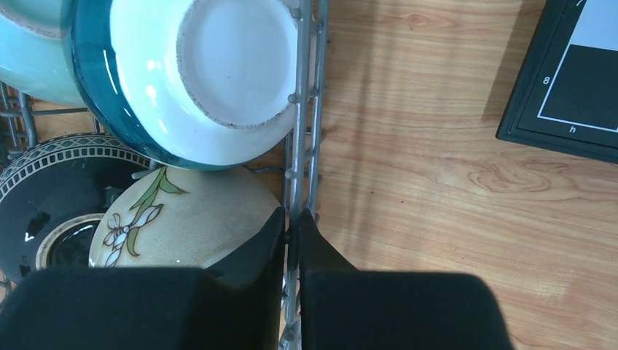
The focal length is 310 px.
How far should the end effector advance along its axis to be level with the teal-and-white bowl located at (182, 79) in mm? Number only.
13
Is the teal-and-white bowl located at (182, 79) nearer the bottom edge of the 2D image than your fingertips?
no
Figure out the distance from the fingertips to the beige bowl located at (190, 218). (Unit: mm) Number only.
49
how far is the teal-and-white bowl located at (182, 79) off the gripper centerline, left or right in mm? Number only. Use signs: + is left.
37
